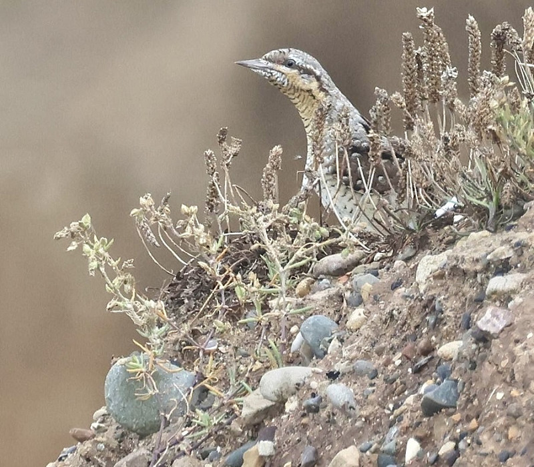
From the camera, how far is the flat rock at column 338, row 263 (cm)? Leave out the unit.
45.7

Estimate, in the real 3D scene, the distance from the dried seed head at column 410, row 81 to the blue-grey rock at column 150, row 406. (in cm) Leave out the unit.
18.2

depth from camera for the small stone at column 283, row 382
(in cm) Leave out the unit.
35.1

